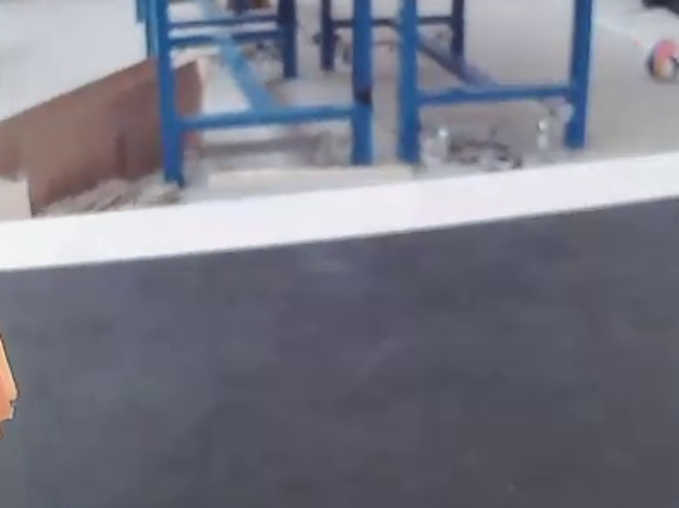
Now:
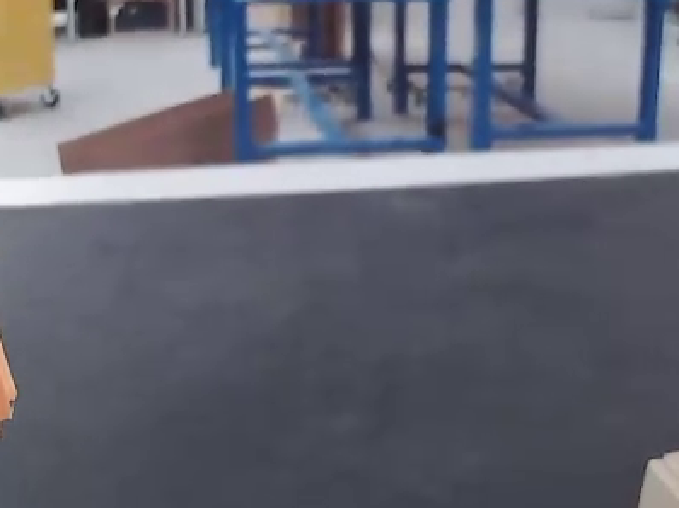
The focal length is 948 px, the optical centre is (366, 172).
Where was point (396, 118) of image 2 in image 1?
[323, 75]
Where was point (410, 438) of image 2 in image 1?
out of view
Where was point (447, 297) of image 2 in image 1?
[364, 397]
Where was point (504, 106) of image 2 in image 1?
[432, 65]
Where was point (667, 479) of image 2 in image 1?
out of view
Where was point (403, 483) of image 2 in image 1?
out of view
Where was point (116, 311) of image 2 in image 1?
[31, 423]
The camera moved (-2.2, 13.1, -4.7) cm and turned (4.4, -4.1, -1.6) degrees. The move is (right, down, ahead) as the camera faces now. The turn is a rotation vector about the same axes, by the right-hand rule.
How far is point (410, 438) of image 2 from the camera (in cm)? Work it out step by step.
Same point in image 1: out of view, so can't triangulate
Estimated depth ≈ 54.5 cm
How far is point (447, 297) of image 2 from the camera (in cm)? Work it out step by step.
Same point in image 1: (364, 397)
Lens distortion: small
Corrected for the turn = (364, 397) rotated by (-4.4, 4.1, 1.6) degrees = (425, 477)
Parallax in y = 477 − 297 = 180 px
Pixels from centre = 477 − 172 = 305 px
Depth = (focal length × move down − pixels from centre × move ahead) ÷ parallax = (948 × 13.1 − 305 × (-4.7)) ÷ 180 = (12418.8 − (-1433.5)) ÷ 180 = 13852.3 ÷ 180 = 77.0 cm
